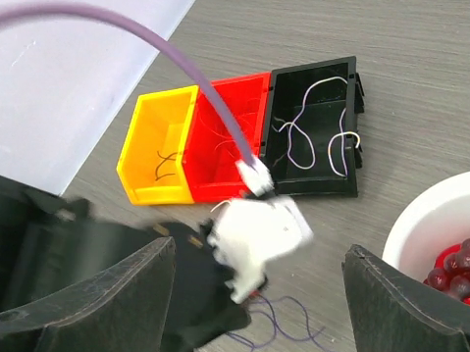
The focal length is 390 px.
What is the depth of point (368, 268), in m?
0.116
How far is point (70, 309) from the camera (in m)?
0.081
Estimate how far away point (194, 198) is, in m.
0.570
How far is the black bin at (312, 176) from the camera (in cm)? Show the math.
Physical size ~ 18.0 cm
Edge pixels: (310, 193), (314, 62)
Apparent size = sqrt((314 - 310)**2 + (193 - 62)**2) = 131 px
Distance = focal length * physical size / apparent size = 390 * 18.0 / 131 = 53.6 cm
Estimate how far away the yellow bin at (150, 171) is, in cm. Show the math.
Physical size ~ 18.3 cm
Edge pixels: (153, 204), (159, 92)
Apparent size = sqrt((159 - 153)**2 + (204 - 92)**2) = 112 px
Distance = focal length * physical size / apparent size = 390 * 18.3 / 112 = 63.7 cm
